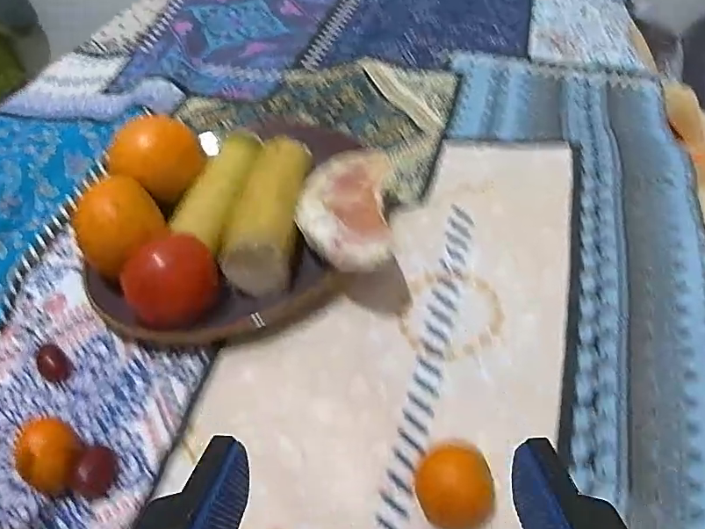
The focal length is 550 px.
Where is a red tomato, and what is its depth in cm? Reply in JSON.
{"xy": [169, 278], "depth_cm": 24.7}
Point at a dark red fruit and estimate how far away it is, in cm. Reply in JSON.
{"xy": [95, 469], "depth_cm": 21.5}
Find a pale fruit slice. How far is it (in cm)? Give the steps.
Pixel: (349, 210)
Endpoints: (295, 212), (384, 210)
Span in pixels = √((384 - 295)² + (212 - 210)²) = 89 px
Actual span ≈ 4.7 cm
Depth = focal length × actual span / span in pixels = 550 × 4.7 / 89 = 29.0 cm
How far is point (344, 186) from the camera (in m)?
0.30
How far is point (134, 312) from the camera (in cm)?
27.7
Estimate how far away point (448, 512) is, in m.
0.19
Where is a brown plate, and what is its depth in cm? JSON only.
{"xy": [205, 330], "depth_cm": 25.8}
